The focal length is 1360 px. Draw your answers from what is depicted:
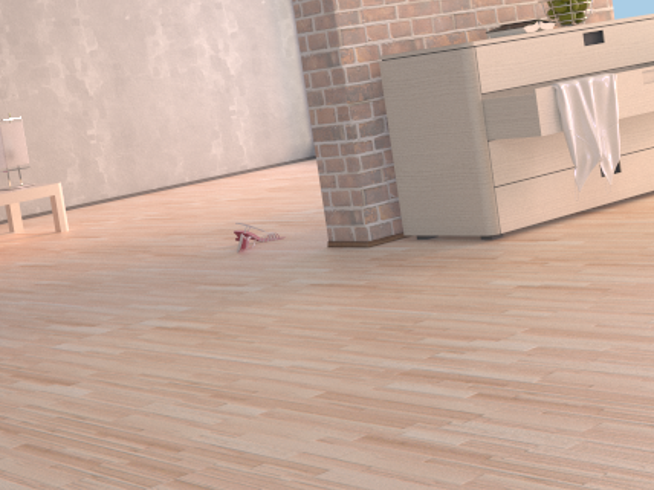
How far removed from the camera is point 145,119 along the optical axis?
26.8 ft

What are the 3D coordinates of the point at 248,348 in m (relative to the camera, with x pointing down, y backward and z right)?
(0.24, -3.09, -0.18)

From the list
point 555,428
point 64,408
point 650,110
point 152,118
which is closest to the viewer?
point 555,428

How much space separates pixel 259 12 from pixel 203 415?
254 inches

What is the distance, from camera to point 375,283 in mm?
3734

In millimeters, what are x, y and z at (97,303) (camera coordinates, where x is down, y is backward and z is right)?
(177, -4117, -703)

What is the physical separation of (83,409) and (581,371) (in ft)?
3.24

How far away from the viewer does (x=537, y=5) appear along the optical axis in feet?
16.3

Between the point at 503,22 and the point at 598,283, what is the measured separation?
182 cm

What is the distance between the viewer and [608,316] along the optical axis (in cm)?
289

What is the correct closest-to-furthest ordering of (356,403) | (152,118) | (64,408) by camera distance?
(356,403) → (64,408) → (152,118)

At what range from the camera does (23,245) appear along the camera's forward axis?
621 cm

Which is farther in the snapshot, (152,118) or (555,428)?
(152,118)

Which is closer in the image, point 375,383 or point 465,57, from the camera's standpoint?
point 375,383

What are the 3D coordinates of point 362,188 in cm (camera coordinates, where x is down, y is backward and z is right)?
(-19, -443, 12)

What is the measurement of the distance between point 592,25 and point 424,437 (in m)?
2.59

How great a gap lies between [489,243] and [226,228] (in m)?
1.75

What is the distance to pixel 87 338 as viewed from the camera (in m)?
3.53

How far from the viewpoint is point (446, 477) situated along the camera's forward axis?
1977 millimetres

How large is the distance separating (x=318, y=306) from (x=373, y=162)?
3.47ft

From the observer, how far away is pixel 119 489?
7.03 feet

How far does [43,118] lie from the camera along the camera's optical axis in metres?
7.73

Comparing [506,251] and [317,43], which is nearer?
[506,251]
